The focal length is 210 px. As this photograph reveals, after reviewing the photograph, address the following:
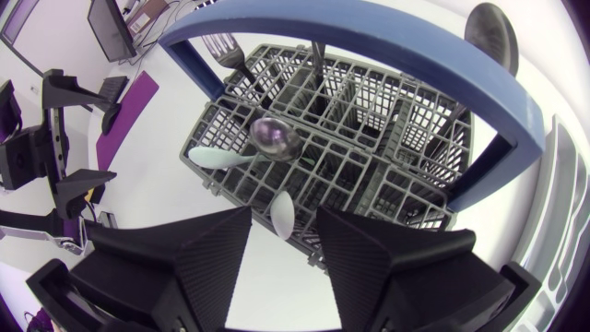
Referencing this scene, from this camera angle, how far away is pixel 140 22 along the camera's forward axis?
4.261 ft

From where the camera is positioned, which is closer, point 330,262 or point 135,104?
point 330,262

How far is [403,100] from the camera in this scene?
133 mm

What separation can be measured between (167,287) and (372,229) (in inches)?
2.83

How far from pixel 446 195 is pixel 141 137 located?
567 millimetres

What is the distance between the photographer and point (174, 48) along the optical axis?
0.121 meters

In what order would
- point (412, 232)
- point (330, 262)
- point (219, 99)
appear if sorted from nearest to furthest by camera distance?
point (412, 232)
point (330, 262)
point (219, 99)

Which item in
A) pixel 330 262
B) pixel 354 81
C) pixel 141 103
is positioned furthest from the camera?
pixel 141 103

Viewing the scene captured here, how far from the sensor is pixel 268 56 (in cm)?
19.5

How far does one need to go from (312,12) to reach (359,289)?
0.316 feet

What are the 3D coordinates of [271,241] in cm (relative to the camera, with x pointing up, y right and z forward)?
(-10.6, -1.9, 24.5)

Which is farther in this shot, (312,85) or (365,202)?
(312,85)

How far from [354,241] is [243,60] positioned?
15.5cm

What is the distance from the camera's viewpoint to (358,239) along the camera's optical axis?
0.072 meters

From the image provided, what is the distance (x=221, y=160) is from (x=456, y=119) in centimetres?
16.8

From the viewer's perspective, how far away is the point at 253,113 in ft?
0.549

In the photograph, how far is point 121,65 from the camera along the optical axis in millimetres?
825

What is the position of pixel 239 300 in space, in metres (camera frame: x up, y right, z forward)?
(-0.193, -0.063, 0.226)

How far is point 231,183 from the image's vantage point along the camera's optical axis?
15.7cm

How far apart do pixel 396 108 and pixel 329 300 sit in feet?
0.695

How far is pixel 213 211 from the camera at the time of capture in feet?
0.939

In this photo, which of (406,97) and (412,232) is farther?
(406,97)

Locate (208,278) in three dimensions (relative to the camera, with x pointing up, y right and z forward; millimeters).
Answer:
(-46, -29, 64)
